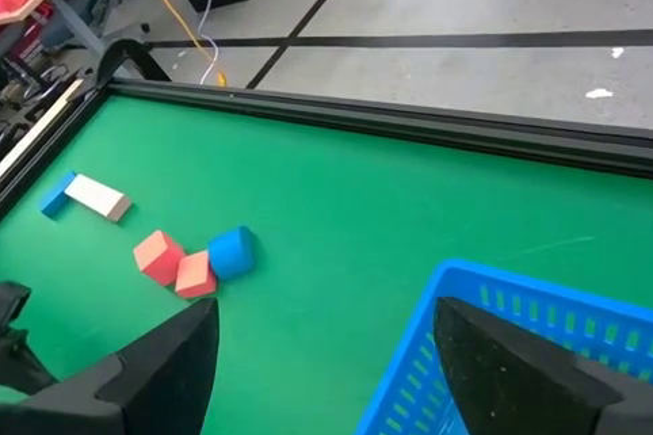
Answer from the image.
Q: What's the horizontal offset of the red bar block at <159, 252> from the tool tip in this view?
A: Roughly 11.0 cm left.
